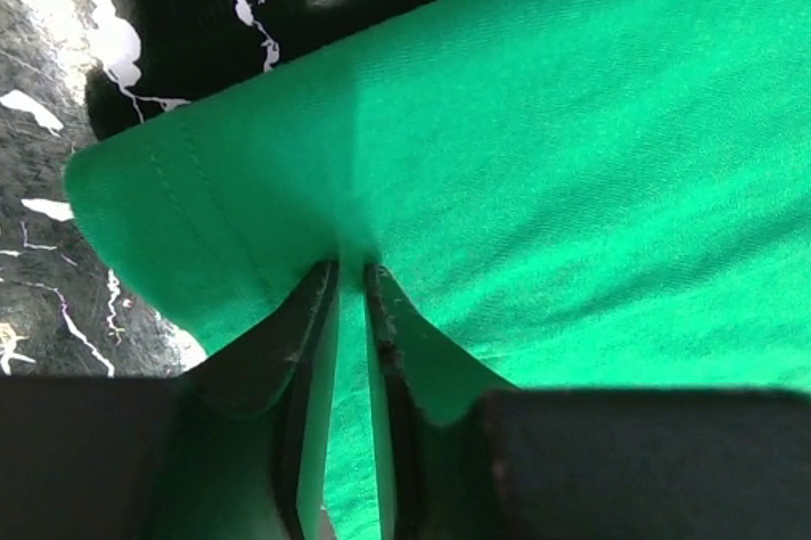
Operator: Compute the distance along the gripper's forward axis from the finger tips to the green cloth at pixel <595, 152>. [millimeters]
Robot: Approximately 15 millimeters
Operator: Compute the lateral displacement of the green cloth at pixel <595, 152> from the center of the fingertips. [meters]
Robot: Right 0.055 meters
